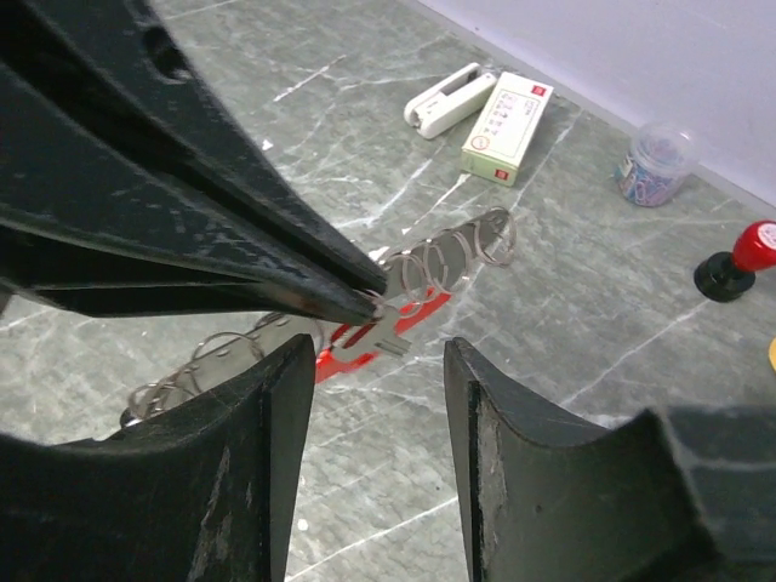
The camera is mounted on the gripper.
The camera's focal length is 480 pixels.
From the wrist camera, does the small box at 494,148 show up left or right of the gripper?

right

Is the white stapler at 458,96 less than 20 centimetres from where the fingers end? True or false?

False

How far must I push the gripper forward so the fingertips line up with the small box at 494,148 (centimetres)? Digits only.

30.3

